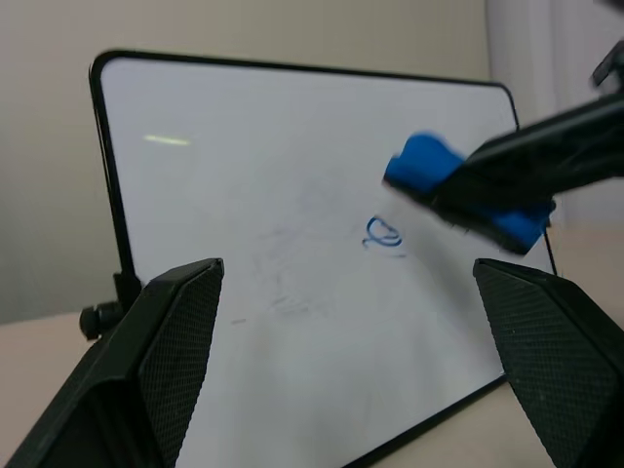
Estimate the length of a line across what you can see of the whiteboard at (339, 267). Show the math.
Actual span ≈ 22.9 cm
Opposite edges: (292, 66), (381, 445)
Apparent span = √((381 - 292)² + (445 - 66)²) = 389 px
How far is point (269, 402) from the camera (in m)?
0.189
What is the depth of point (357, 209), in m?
0.234
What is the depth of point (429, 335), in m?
0.249
